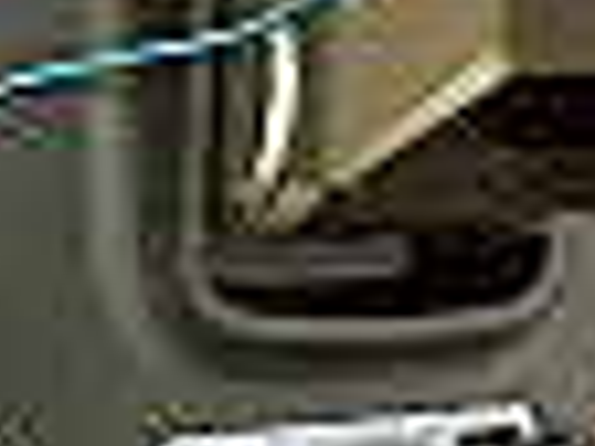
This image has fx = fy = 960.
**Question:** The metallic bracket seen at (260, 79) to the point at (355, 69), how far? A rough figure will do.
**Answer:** 5 cm

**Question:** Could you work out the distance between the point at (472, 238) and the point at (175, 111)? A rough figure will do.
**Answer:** 20 cm

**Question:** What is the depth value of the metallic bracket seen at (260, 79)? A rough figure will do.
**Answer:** 37 cm

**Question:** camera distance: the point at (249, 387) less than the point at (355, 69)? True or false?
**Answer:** false

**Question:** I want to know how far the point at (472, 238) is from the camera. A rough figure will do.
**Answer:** 53 cm

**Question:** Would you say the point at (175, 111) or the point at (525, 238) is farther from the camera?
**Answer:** the point at (525, 238)

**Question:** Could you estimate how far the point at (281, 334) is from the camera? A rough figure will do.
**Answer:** 44 cm

